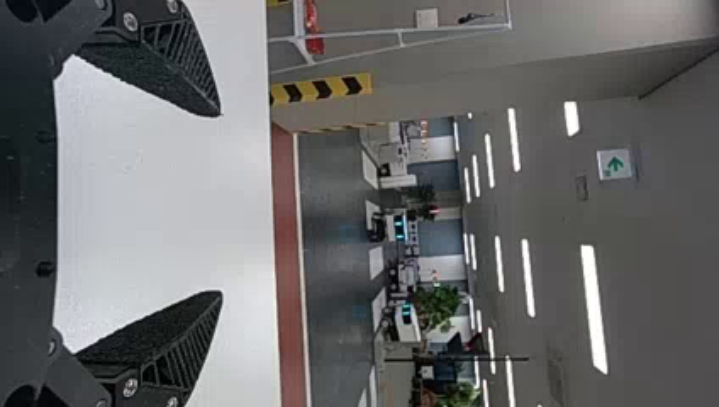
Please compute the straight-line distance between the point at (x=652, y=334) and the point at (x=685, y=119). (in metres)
~1.63 m
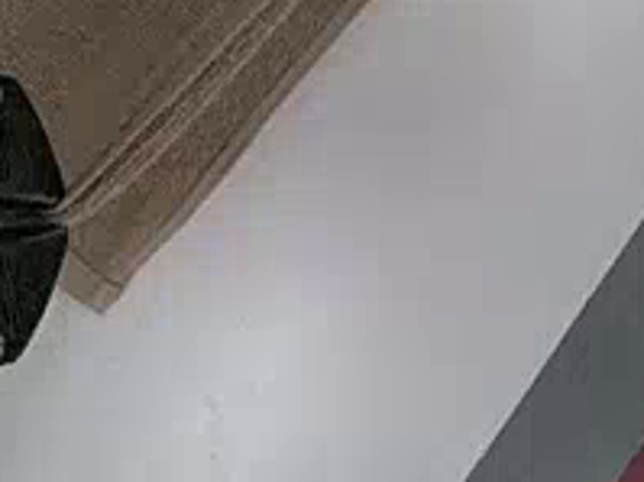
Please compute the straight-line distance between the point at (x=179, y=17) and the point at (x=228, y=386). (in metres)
~0.17 m
